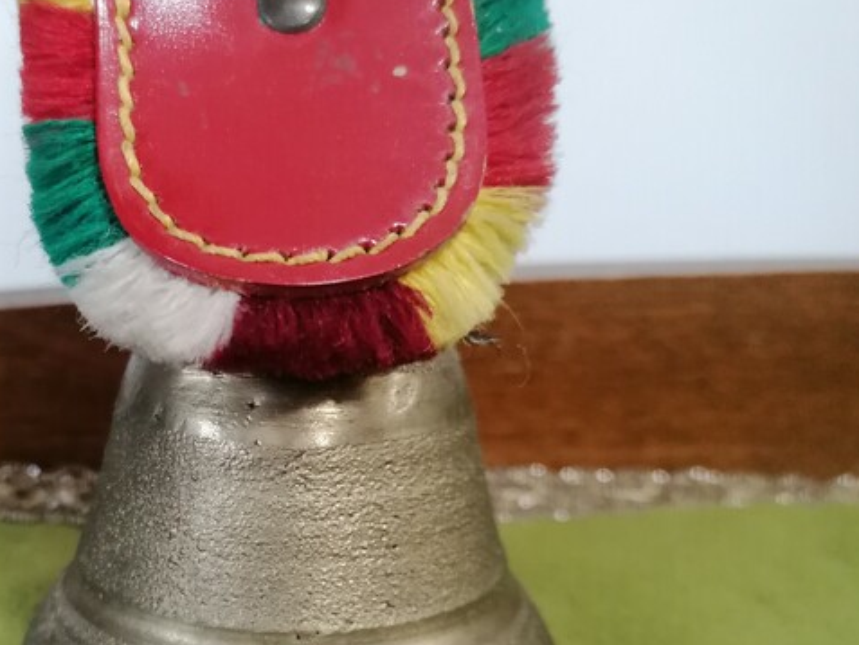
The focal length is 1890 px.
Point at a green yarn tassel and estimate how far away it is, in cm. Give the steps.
Position in the image: (69, 190)
Edges: (53, 121), (83, 254)
Span in pixels = √((83 − 53)² + (254 − 121)²) = 136 px
True span ≈ 1.9 cm
Distance = focal length × true span / span in pixels = 1890 × 1.9 / 136 = 26.4 cm
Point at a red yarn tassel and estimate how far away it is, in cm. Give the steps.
Position in the image: (328, 334)
Edges: (207, 363), (425, 325)
Span in pixels = √((425 − 207)² + (363 − 325)²) = 221 px
True span ≈ 3.0 cm
Distance = focal length × true span / span in pixels = 1890 × 3.0 / 221 = 25.7 cm
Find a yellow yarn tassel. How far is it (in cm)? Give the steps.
Position in the image: (474, 263)
Edges: (429, 334), (524, 190)
Span in pixels = √((524 − 429)² + (334 − 190)²) = 173 px
True span ≈ 2.4 cm
Distance = focal length × true span / span in pixels = 1890 × 2.4 / 173 = 26.2 cm
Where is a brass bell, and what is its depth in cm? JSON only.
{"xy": [290, 622], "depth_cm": 27.9}
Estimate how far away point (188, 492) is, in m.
0.281
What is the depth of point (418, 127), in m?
0.258
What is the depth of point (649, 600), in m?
0.371
